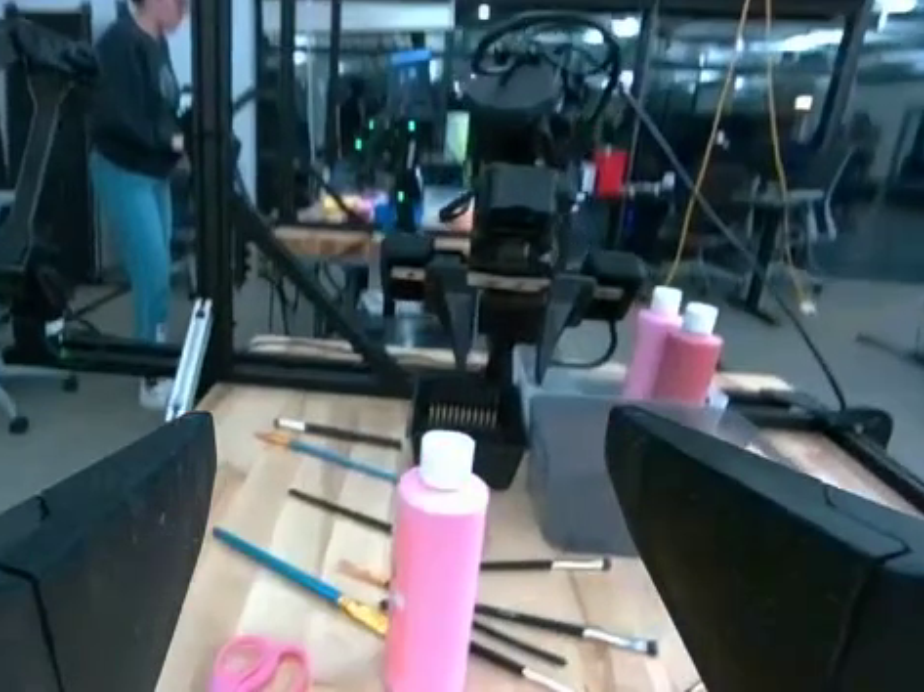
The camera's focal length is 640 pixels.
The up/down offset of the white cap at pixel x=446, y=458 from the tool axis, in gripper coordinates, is 4.5 inches down.
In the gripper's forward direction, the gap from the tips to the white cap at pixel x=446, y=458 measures 7.4 inches.
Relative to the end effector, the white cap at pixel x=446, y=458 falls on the right.
